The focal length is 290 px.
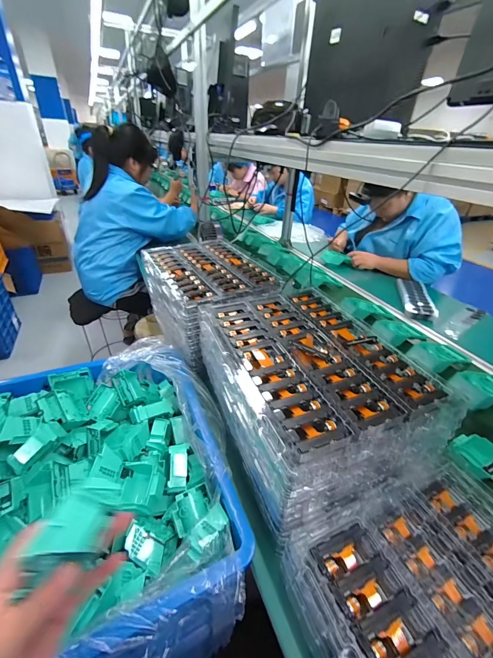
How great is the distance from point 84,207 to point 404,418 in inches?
62.80

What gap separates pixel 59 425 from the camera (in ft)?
1.785

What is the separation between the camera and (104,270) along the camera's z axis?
4.809 feet

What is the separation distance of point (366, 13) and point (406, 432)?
1.033 m

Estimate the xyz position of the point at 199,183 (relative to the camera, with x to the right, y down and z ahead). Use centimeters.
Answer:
(-21.2, -65.7, 131.7)

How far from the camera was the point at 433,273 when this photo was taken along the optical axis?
1.239m

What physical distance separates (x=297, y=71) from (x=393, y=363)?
150.7 centimetres

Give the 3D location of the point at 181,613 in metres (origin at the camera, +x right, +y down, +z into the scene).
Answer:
(-0.078, 0.342, 0.350)

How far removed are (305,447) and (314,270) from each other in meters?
1.084

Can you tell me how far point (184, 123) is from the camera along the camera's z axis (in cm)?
149.5

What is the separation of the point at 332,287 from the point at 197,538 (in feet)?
3.439

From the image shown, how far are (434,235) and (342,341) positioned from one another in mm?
1087

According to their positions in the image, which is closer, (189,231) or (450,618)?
(450,618)

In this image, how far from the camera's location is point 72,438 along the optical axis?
554mm

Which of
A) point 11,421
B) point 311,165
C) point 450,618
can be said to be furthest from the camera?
point 311,165

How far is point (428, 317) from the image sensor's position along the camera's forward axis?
101.6 centimetres

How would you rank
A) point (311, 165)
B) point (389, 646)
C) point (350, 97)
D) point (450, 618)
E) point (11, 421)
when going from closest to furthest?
point (389, 646), point (450, 618), point (11, 421), point (311, 165), point (350, 97)

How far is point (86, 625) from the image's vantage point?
332 millimetres

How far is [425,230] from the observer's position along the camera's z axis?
1.271 meters

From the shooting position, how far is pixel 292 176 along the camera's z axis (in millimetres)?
1448

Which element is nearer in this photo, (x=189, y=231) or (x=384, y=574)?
(x=384, y=574)

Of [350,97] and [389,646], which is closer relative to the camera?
[389,646]

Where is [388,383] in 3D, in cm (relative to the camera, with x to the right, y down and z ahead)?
(20.5, 7.8, 42.1)
